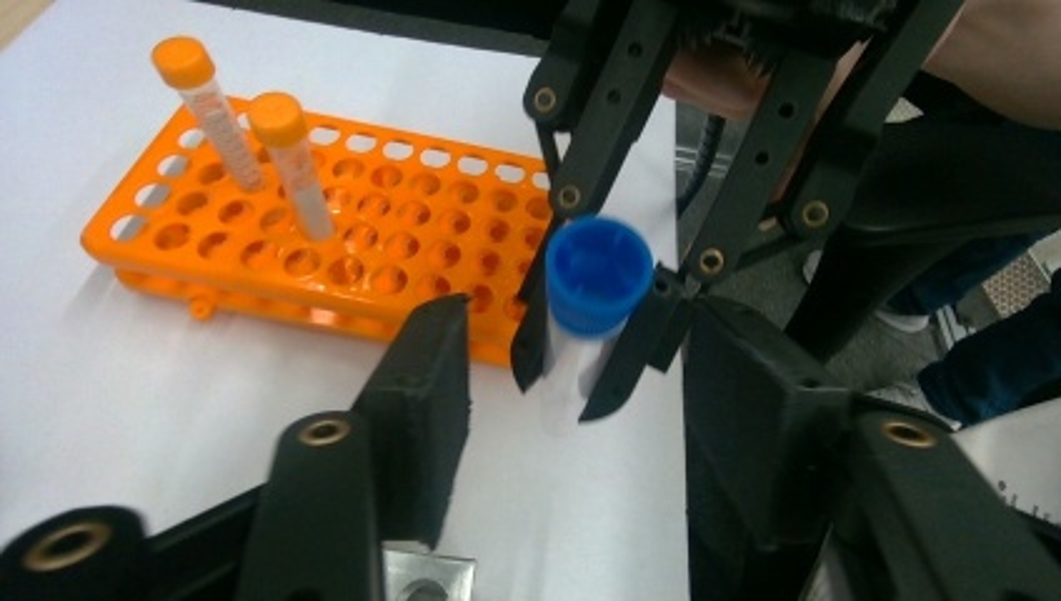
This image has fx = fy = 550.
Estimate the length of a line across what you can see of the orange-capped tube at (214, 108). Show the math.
True size: about 7.6 cm
Opposite edges: (168, 40), (261, 179)
Size in the image = sqrt((261 - 168)^2 + (179 - 40)^2) = 167 px
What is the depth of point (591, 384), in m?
0.124
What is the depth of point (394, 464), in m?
0.076
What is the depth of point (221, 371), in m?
0.287
